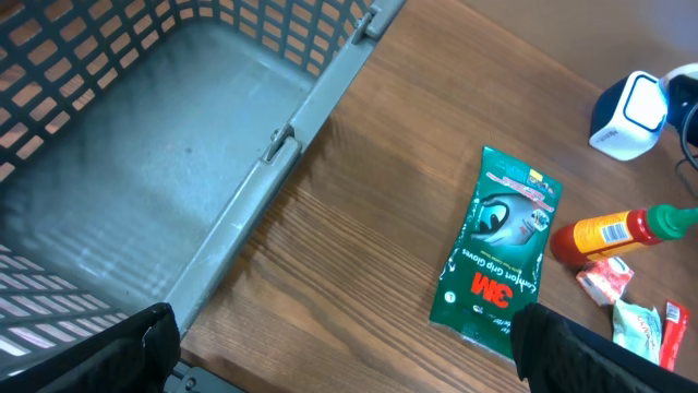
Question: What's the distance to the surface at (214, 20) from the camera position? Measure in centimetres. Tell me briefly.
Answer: Approximately 47.4 cm.

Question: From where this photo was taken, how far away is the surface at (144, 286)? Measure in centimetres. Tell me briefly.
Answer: It's 36.1 cm away.

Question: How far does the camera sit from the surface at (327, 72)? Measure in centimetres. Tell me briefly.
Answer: Its depth is about 20.6 cm.

